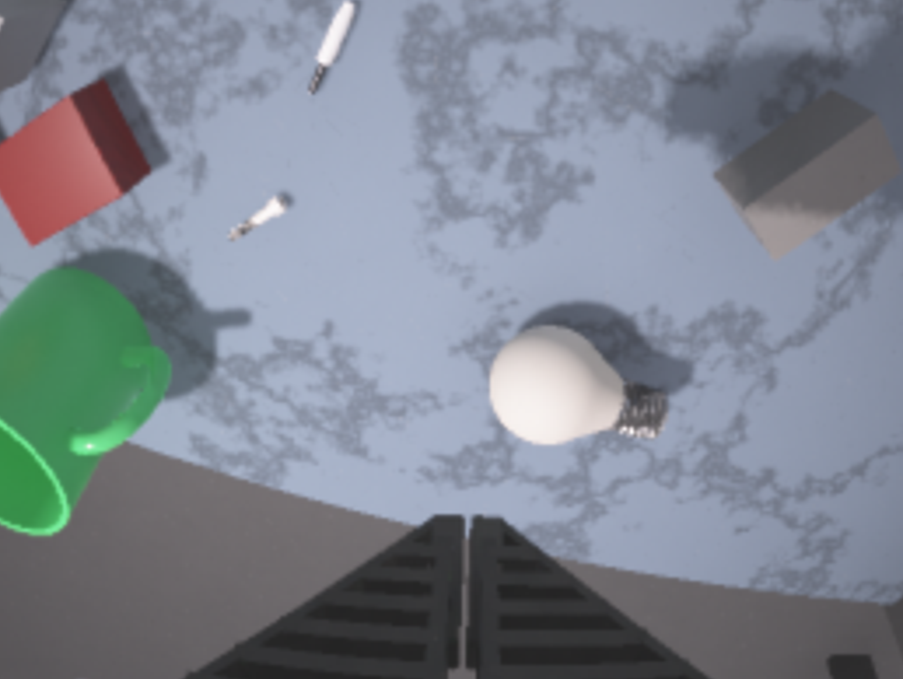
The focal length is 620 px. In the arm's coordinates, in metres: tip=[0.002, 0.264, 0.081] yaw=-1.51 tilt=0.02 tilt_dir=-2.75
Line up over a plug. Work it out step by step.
Plug: pixel (334, 43)
Where the gripper would land: (476, 182)
Offset right in the picture: about -0.055 m
Offset up in the picture: about 0.060 m
Picture right, in the arm's axes = (cos(yaw), sin(yaw)) = (cos(-1.51), sin(-1.51)) = (0.061, -0.998)
Picture up, in the arm's axes = (-sin(yaw), cos(yaw)) = (0.998, 0.061)
Move = offset right * picture right + offset up * picture up = -0.055 * (0.061, -0.998) + 0.060 * (0.998, 0.061) = (0.057, 0.059) m
Goal = tip + move = (0.002, 0.264) + (0.057, 0.059) = (0.059, 0.323) m
Distance to move = sqrt(0.057^2 + 0.059^2) = 0.082 m
Lined up already (within 0.02 m)? 0.082 >= 0.02, so no
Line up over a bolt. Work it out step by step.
Bolt: pixel (264, 215)
Where the gripper would land: (476, 182)
Offset right in the picture: about -0.091 m
Offset up in the picture: about -0.012 m
Picture right, in the arm's axes = (cos(yaw), sin(yaw)) = (cos(-1.51), sin(-1.51)) = (0.061, -0.998)
Picture up, in the arm's axes = (-sin(yaw), cos(yaw)) = (0.998, 0.061)
Move = offset right * picture right + offset up * picture up = -0.091 * (0.061, -0.998) + (-0.012) * (0.998, 0.061) = (-0.018, 0.090) m
Goal = tip + move = (0.002, 0.264) + (-0.018, 0.090) = (-0.016, 0.354) m
Distance to move = sqrt((-0.018)^2 + 0.090^2) = 0.092 m
Lined up already (within 0.02 m)? 0.092 >= 0.02, so no
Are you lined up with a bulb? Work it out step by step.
Bulb: pixel (568, 390)
Where the gripper would land: (476, 182)
Offset right in the picture: about 0.041 m
Offset up in the picture: about -0.070 m
Picture right, in the arm's axes = (cos(yaw), sin(yaw)) = (cos(-1.51), sin(-1.51)) = (0.061, -0.998)
Picture up, in the arm's axes = (-sin(yaw), cos(yaw)) = (0.998, 0.061)
Move = offset right * picture right + offset up * picture up = 0.041 * (0.061, -0.998) + (-0.070) * (0.998, 0.061) = (-0.067, -0.045) m
Goal = tip + move = (0.002, 0.264) + (-0.067, -0.045) = (-0.065, 0.219) m
Distance to move = sqrt((-0.067)^2 + (-0.045)^2) = 0.081 m
Lined up (within 0.02 m)? 0.081 >= 0.02, so no
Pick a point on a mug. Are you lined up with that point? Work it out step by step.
Mug: pixel (43, 397)
Where the gripper would land: (476, 182)
Offset right in the picture: about -0.181 m
Offset up in the picture: about -0.057 m
Picture right, in the arm's axes = (cos(yaw), sin(yaw)) = (cos(-1.51), sin(-1.51)) = (0.061, -0.998)
Picture up, in the arm's axes = (-sin(yaw), cos(yaw)) = (0.998, 0.061)
Move = offset right * picture right + offset up * picture up = -0.181 * (0.061, -0.998) + (-0.057) * (0.998, 0.061) = (-0.068, 0.177) m
Goal = tip + move = (0.002, 0.264) + (-0.068, 0.177) = (-0.066, 0.441) m
Distance to move = sqrt((-0.068)^2 + 0.177^2) = 0.190 m
Lined up (within 0.02 m)? 0.190 >= 0.02, so no
